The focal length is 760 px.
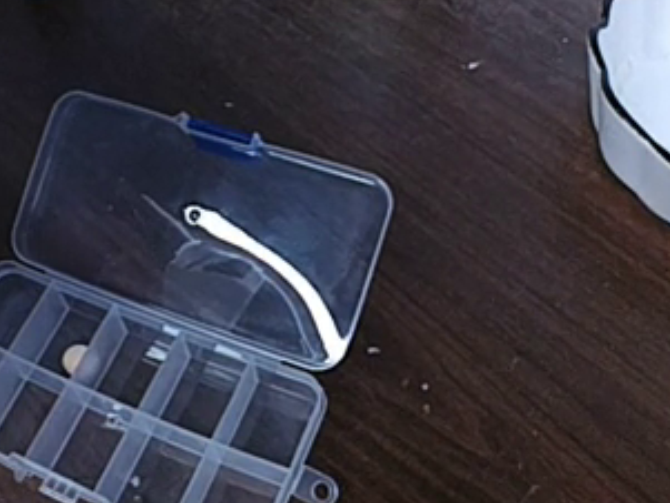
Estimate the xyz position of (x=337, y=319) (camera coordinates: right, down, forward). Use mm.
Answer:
(1, 22, 245)

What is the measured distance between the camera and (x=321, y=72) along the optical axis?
334 mm

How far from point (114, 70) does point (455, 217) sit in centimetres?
17.2

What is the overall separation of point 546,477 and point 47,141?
0.684ft

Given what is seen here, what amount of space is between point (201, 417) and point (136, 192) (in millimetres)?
97

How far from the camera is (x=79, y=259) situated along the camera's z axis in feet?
0.90

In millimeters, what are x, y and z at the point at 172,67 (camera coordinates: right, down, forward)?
(-75, -84, 337)

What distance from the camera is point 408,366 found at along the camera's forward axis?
10.00 inches

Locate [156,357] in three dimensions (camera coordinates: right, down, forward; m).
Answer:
(-0.059, 0.036, 0.248)

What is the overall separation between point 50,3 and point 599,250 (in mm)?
296

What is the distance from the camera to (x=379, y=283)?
27.4 cm

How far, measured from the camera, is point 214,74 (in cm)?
33.3

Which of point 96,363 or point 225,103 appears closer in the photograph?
point 96,363

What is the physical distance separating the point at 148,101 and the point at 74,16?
0.256ft

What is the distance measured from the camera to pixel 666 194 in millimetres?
268

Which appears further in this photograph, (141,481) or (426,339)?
(426,339)

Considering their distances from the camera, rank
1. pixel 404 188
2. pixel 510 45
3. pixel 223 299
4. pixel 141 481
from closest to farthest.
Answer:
pixel 141 481, pixel 223 299, pixel 404 188, pixel 510 45

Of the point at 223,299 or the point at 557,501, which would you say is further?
the point at 223,299

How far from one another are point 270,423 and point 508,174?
0.14m

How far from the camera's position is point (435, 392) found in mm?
248

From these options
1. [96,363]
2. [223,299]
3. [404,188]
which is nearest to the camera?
[96,363]

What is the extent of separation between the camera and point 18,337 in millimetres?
247

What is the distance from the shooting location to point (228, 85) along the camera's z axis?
1.081 feet
